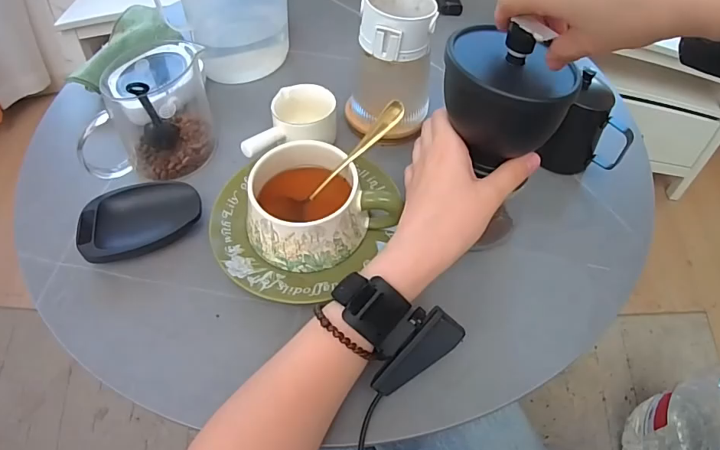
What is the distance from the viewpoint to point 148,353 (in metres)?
0.340

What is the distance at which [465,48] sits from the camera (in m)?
0.291

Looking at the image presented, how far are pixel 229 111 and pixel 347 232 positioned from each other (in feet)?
0.836

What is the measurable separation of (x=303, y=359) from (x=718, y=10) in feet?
0.948

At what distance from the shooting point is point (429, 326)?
0.304 metres

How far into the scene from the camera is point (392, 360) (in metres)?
0.303

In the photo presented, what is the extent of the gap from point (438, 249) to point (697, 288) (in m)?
1.295

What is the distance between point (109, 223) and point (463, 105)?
31.1cm

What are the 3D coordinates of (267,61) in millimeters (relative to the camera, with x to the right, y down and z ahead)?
(-111, -198, 537)

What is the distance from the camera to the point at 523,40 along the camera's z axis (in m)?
0.272

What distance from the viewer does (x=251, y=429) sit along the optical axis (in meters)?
0.250

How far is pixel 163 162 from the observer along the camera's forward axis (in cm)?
44.7

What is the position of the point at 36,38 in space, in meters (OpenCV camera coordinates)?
(-1.065, -0.648, 1.195)

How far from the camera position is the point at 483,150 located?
12.62 inches

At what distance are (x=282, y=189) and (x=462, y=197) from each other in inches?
5.98

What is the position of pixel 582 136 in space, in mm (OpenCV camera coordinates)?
(224, -95, 436)

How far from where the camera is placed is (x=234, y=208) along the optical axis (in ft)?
1.290

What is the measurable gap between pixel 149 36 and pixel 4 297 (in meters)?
0.968
